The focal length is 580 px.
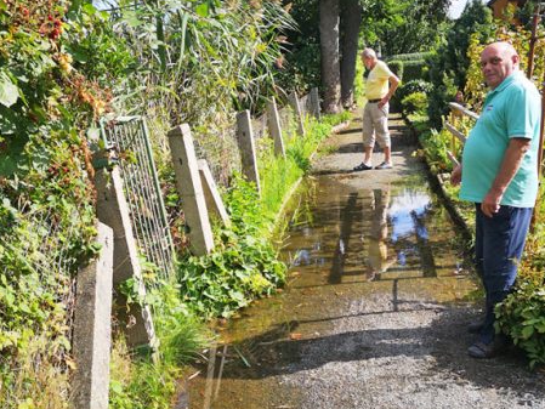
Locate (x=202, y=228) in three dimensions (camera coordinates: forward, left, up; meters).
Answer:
(5.19, 0.64, -0.22)

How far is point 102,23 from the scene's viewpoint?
2781mm

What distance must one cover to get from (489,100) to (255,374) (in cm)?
237

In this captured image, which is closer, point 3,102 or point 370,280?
point 3,102

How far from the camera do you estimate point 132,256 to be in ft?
12.4

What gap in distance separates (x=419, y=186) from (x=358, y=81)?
24.7 metres

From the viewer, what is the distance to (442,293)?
199 inches

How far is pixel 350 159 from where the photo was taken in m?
12.0

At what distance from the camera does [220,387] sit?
378cm

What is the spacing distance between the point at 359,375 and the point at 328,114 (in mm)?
16178

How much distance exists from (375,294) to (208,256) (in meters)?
1.52

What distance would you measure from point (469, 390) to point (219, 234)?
2.74 m

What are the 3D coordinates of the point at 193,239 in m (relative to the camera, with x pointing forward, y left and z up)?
(5.24, 0.72, -0.32)

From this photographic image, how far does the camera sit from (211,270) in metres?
5.15

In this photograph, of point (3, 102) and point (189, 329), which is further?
point (189, 329)

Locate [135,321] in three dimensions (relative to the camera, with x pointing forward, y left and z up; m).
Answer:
(3.76, 0.90, -0.77)

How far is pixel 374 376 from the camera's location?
12.4 feet

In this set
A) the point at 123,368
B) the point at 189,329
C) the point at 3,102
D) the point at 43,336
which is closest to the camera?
the point at 3,102

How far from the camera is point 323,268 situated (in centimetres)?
592

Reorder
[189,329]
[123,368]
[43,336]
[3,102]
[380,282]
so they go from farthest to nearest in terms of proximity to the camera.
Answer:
[380,282], [189,329], [123,368], [43,336], [3,102]

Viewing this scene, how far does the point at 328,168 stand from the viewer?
11.4m

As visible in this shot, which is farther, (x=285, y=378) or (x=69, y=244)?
(x=285, y=378)

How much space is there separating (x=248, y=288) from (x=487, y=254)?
2.10 metres
